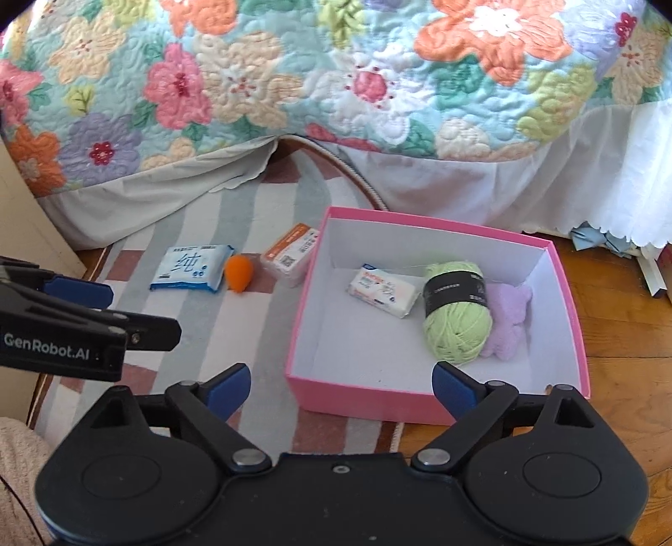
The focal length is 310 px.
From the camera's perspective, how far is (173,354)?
0.369 meters

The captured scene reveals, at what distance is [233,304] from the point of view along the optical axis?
0.411 metres

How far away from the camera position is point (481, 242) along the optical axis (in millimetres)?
350

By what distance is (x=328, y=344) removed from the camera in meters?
0.373

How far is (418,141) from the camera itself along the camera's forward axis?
32.6 centimetres

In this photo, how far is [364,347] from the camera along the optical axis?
370 mm

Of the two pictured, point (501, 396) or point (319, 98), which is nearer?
point (501, 396)

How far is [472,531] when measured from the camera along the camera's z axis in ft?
0.117

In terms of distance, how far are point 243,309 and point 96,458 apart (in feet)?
1.219

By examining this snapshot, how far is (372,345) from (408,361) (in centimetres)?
4.8

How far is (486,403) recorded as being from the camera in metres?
0.080

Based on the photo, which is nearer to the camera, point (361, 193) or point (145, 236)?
point (361, 193)

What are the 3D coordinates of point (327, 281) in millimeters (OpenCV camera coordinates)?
(-16, -18, 402)

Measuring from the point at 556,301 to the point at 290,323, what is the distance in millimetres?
331

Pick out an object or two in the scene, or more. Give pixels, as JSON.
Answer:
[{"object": "big pink cardboard box", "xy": [434, 405]}]

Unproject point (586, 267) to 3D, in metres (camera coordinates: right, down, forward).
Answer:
(0.449, -0.050, 0.439)

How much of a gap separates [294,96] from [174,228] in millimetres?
325

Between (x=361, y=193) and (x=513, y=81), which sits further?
(x=361, y=193)
